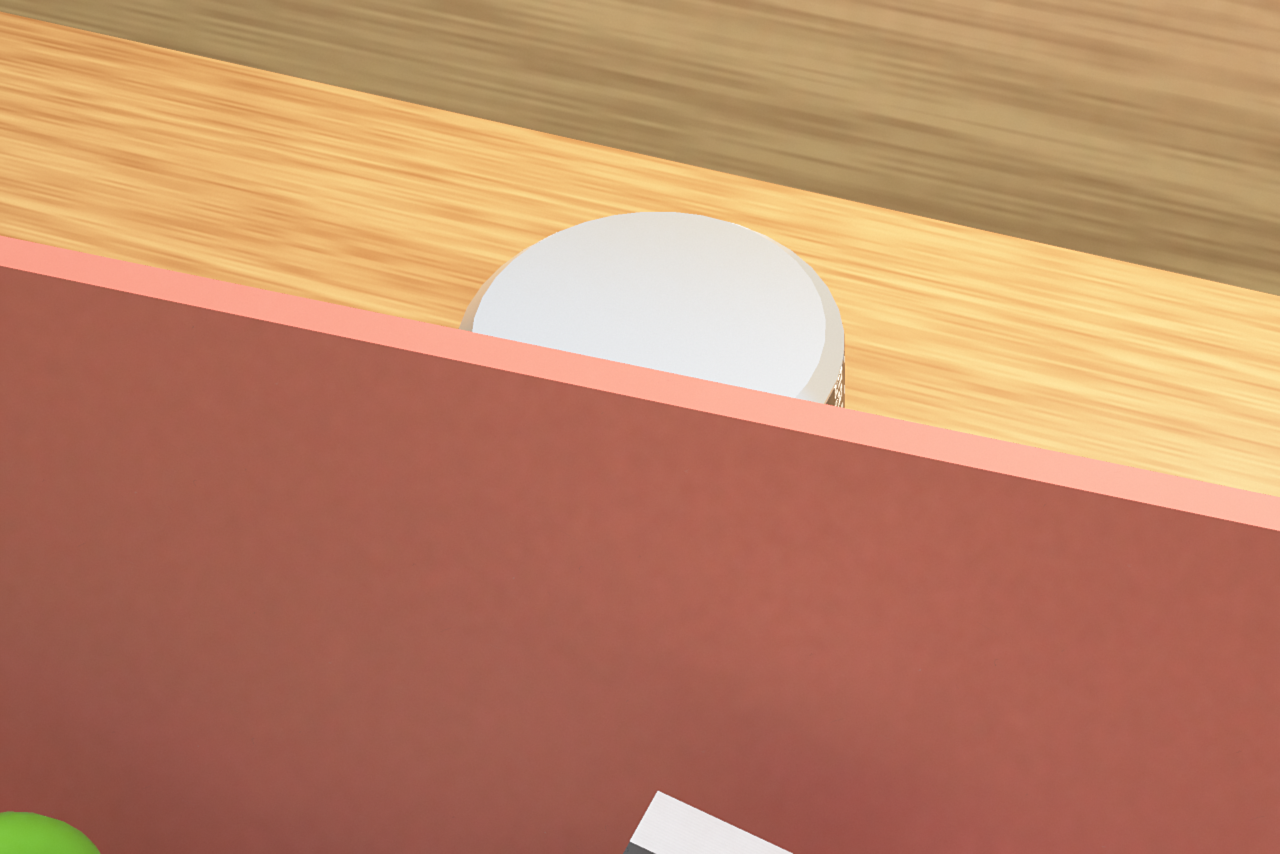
Judging by depth only, is the spot at [250, 828] nearer to the viewer than the spot at [1167, 792]? Answer in JSON.
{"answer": false}
What's the z-distance of the spot at [724, 159] from the camera, in centimeters? Answer in JSON.
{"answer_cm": 88.6}
Give me the range from the camera to the spot at [374, 297]. Report lengths in centimeters. Answer in JSON.
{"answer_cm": 73.2}
I wonder if the spot at [15, 436] is further away from the camera than the spot at [725, 269]. Answer in JSON.
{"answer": false}
Depth estimate for the spot at [249, 759], please. Report lengths in centimeters. Answer in JSON.
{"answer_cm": 48.1}
Find the distance between the spot at [725, 269] and the spot at [15, 436]. Report lengths in centimeters. Answer in JSON.
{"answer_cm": 26.5}
